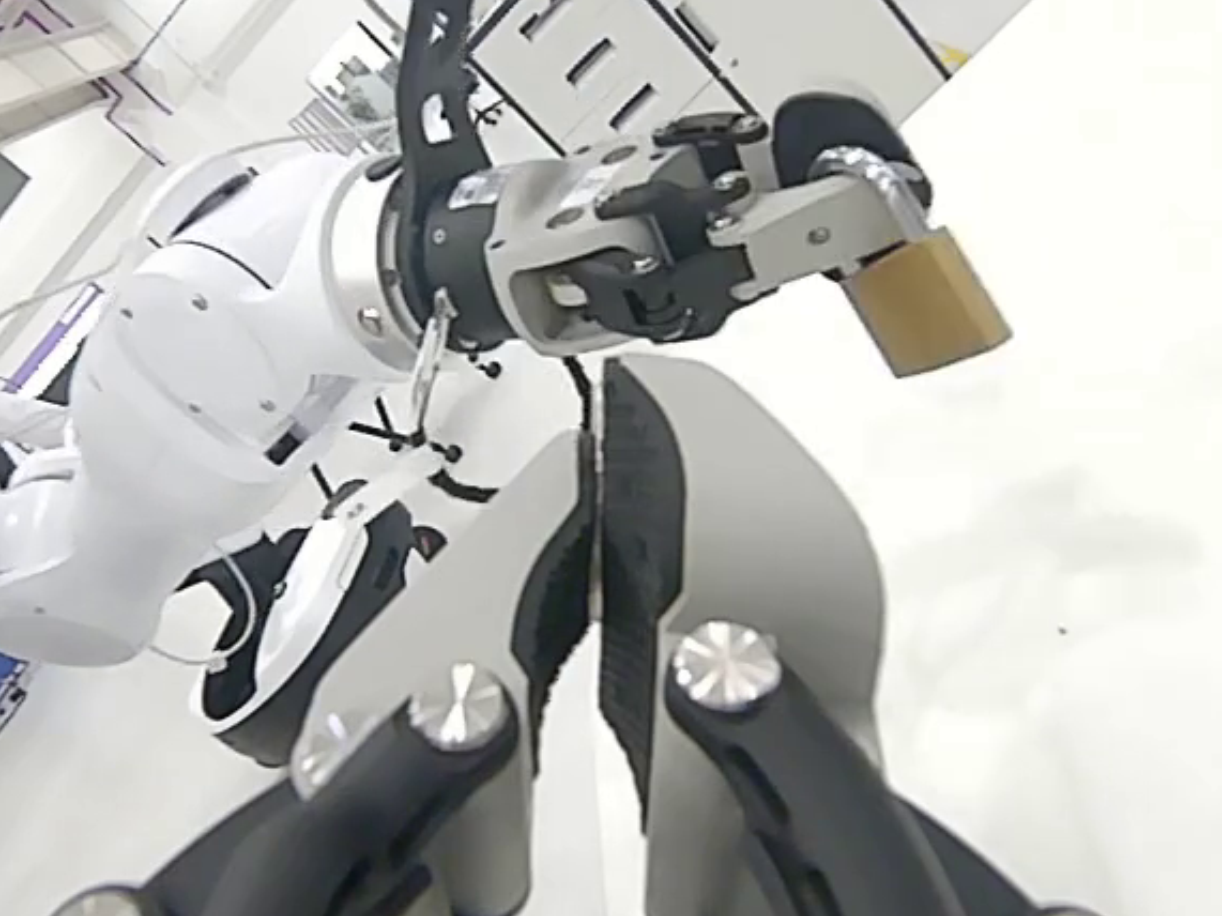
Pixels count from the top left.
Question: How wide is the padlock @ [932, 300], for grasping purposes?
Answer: 2.9 cm.

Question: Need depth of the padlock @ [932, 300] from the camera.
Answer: 26.0 cm.

